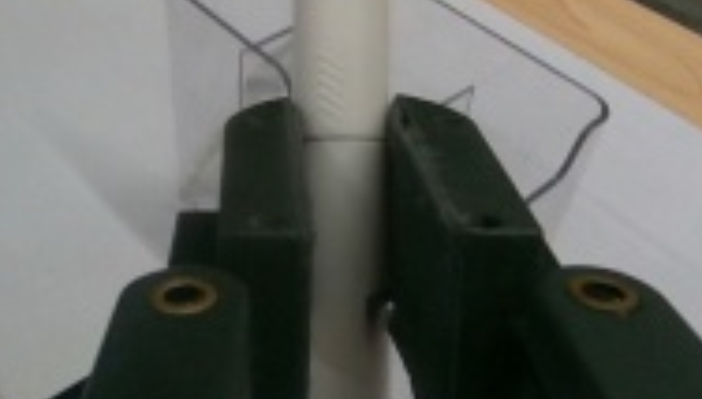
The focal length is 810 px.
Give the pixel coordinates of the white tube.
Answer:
(345, 50)

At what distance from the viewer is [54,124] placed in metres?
0.338

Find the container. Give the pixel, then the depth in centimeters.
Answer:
(584, 113), 22.6 centimeters

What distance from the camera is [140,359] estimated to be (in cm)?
6.2

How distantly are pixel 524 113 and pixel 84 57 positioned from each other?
222mm

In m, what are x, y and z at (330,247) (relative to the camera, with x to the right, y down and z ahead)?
(-0.003, 0.005, 0.094)

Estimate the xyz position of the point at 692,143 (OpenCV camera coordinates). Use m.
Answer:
(0.148, -0.025, 0.368)

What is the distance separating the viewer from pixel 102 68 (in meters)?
0.366

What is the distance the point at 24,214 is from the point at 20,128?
0.163 ft

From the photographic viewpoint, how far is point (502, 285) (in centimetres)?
7.6

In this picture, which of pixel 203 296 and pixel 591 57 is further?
pixel 591 57

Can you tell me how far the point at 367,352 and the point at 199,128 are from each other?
0.194m

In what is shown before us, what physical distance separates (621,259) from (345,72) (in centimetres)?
24.9

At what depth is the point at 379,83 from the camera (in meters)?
0.096

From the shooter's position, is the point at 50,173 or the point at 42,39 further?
the point at 42,39

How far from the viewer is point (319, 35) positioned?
94mm

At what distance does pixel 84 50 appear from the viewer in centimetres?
37.4

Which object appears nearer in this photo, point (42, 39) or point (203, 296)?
point (203, 296)

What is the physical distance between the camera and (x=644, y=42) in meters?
0.452
